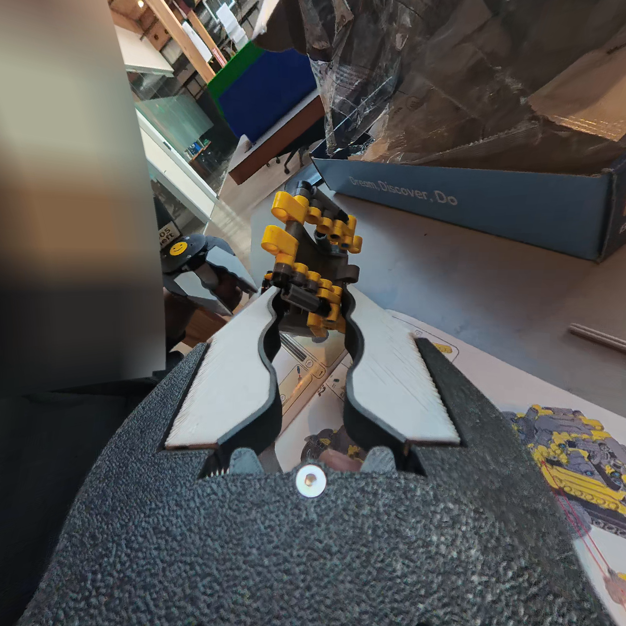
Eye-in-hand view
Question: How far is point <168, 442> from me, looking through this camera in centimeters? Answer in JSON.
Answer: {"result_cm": 6.2}

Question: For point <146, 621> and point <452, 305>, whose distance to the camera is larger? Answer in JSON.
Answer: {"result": "point <452, 305>"}

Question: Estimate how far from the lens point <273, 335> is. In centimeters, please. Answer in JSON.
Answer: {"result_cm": 10.3}

